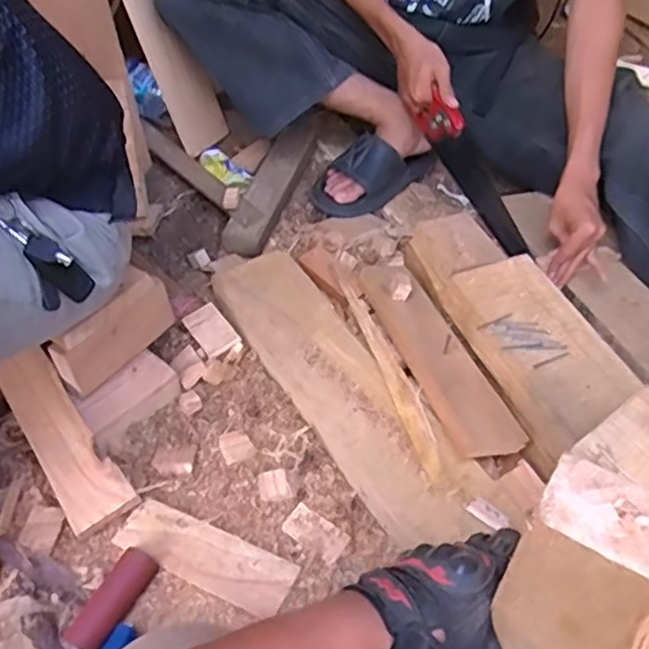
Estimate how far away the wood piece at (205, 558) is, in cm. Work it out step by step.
Edges: (129, 517), (286, 596)
Physical span ≈ 18.5 cm
Span in the image = sqrt((286 - 129)^2 + (596 - 517)^2) = 176 px
Focal length ≈ 660 px
Distance = focal length * physical span / span in the image = 660 * 18.5 / 176 = 69.4 cm
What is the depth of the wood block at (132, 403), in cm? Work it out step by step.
Edges: (86, 425), (172, 368)
Physical span ≈ 12.6 cm
Span in the image = sqrt((172 - 86)^2 + (425 - 368)^2) = 103 px
Distance = focal length * physical span / span in the image = 660 * 12.6 / 103 = 80.7 cm
